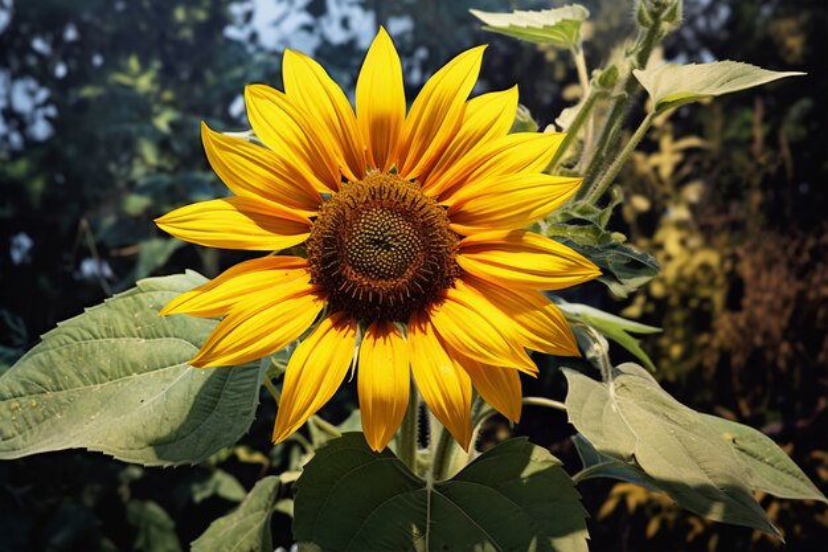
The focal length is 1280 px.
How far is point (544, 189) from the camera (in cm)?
44.6
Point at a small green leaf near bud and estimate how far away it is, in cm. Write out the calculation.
Pixel: (701, 81)
Edges: (643, 86), (803, 73)
Span in pixels = √((803 - 643)² + (86 - 73)²) = 161 px
True span ≈ 5.9 cm
Depth = focal length · true span / span in pixels = 1280 · 5.9 / 161 = 46.9 cm
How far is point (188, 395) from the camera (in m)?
0.490
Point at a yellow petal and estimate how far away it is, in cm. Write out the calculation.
Pixel: (237, 224)
Edges: (155, 220), (310, 228)
Span in pixels = √((310 - 155)² + (228 - 220)²) = 155 px
True span ≈ 5.5 cm
Depth = focal length · true span / span in pixels = 1280 · 5.5 / 155 = 45.4 cm
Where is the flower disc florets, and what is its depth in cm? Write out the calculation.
Pixel: (381, 249)
Edges: (311, 230), (458, 269)
Span in pixels = √((458 - 311)² + (269 - 230)²) = 152 px
True span ≈ 5.6 cm
Depth = focal length · true span / span in pixels = 1280 · 5.6 / 152 = 47.2 cm
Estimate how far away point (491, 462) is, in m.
0.476
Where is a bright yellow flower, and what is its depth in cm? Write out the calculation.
Pixel: (384, 244)
Edges: (209, 160), (570, 331)
Span in pixels = √((570 - 209)² + (331 - 160)²) = 399 px
True span ≈ 14.3 cm
Depth = focal length · true span / span in pixels = 1280 · 14.3 / 399 = 45.9 cm
